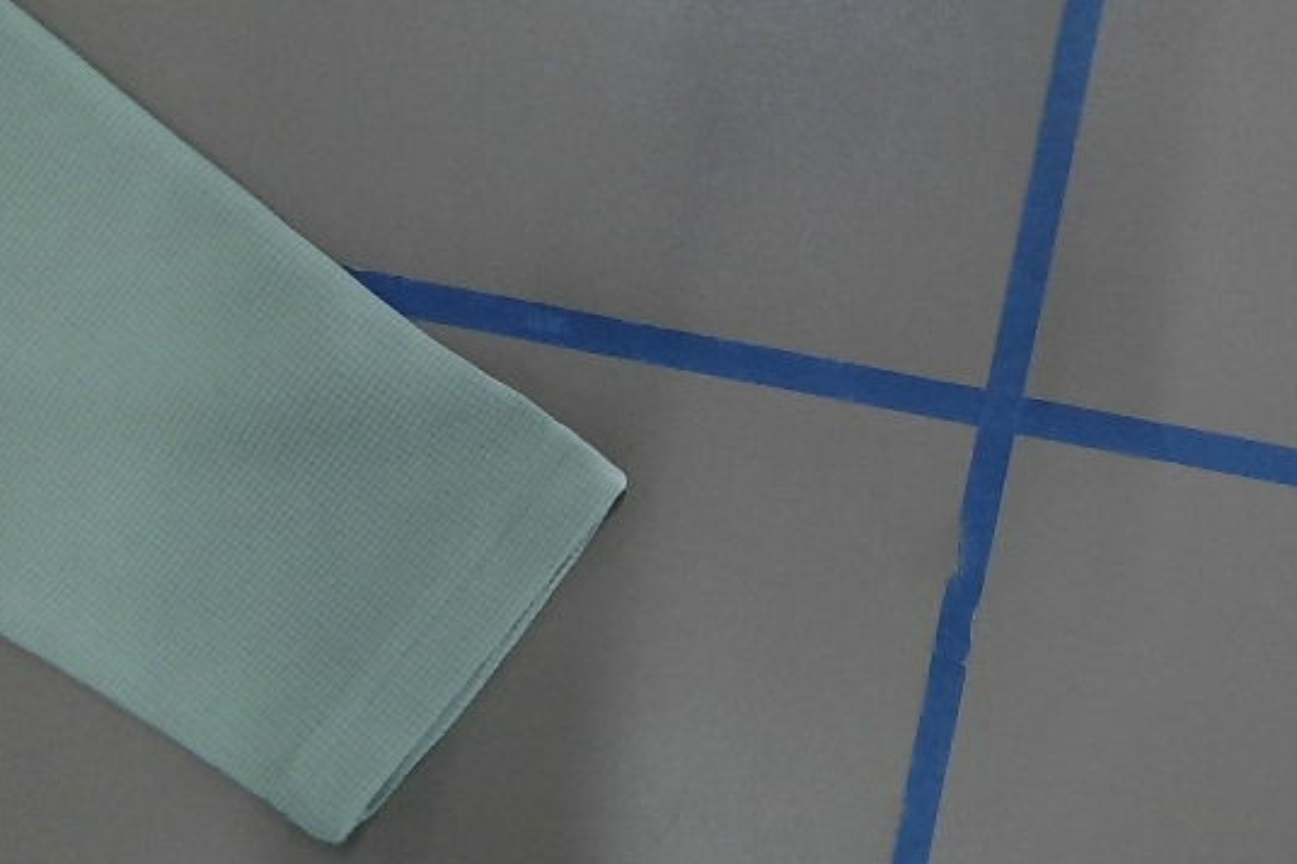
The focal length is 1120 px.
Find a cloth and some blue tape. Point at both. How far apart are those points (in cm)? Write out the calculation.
Cloth: pixel (277, 521), depth ≈ 29.6 cm
Blue tape: pixel (422, 298), depth ≈ 29.2 cm
Offset across the image ≈ 7.0 cm
Depth offset = 29.6 − 29.2 = 0.4 cm
Straight-line distance = √(offset across the image² + depth offset²) = √(7.0² + 0.4²) = 7.0 cm
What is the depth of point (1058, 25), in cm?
29.0
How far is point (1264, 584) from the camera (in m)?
0.302
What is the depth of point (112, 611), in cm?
29.1
